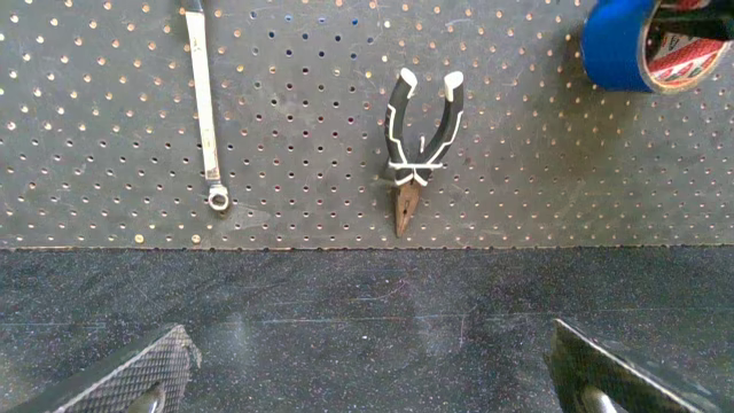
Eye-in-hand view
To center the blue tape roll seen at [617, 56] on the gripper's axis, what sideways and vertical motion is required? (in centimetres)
18.4 cm to the right; 5.1 cm up.
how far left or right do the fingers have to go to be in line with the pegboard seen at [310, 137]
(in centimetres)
5.9 cm to the left.
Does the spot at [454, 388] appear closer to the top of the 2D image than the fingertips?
No.
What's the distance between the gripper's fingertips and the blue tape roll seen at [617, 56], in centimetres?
~31.4 cm.
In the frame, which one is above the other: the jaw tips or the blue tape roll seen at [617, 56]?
The blue tape roll seen at [617, 56].
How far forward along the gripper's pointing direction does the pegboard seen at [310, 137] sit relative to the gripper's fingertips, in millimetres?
~246 mm.
